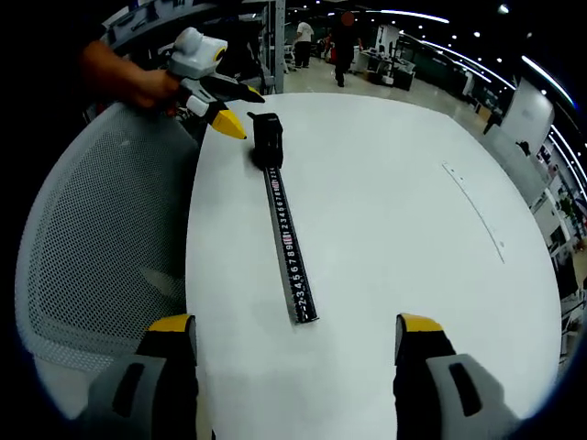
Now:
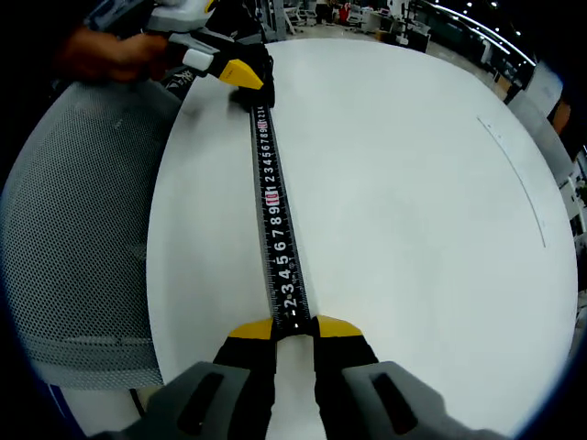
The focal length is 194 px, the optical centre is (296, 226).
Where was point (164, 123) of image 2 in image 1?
[184, 164]
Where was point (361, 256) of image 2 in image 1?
[345, 281]
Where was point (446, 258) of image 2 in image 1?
[405, 281]
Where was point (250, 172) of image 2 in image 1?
[269, 223]
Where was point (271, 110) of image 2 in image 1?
[280, 171]
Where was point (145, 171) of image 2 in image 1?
[171, 207]
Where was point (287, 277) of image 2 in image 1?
[299, 293]
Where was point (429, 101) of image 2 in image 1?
[403, 158]
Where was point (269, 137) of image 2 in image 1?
[281, 196]
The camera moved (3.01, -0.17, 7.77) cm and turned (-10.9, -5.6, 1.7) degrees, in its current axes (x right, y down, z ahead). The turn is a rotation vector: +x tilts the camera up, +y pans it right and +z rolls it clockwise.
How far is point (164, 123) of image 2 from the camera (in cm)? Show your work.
In image 1: (184, 164)
Lens distortion: too large to triangulate
Estimated depth ≈ 24.0 cm
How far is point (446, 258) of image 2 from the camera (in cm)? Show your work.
In image 1: (405, 281)
Lens distortion: too large to triangulate
Estimated depth ≈ 13.6 cm
